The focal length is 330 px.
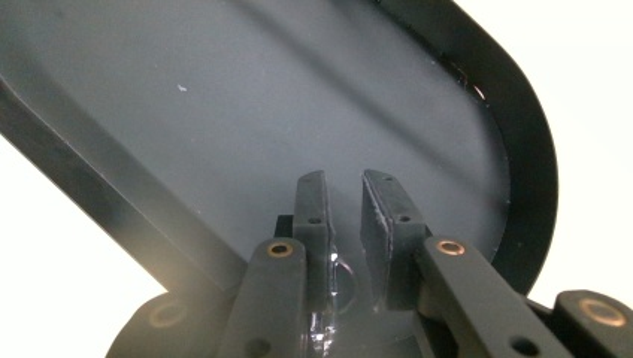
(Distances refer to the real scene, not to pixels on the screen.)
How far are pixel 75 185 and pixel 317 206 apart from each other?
0.319ft

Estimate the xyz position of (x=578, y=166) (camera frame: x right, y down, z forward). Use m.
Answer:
(0.125, -0.006, 0.153)

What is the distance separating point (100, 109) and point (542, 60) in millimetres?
213

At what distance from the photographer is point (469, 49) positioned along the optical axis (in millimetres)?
139

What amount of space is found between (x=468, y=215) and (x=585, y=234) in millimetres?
57

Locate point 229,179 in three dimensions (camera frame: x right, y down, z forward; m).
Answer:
(-0.041, 0.001, 0.152)

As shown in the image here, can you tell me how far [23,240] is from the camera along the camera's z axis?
15.1 centimetres

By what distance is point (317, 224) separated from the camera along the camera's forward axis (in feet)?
0.251

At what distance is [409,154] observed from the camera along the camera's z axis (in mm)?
152

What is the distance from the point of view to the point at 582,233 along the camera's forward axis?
15.2cm

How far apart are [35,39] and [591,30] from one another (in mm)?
268

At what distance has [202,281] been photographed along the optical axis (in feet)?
0.489

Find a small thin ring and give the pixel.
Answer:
(341, 272)

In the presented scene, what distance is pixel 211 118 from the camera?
0.153 meters

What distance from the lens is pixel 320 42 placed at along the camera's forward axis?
0.507 ft

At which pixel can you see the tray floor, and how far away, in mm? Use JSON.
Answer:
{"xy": [223, 96], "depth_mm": 154}
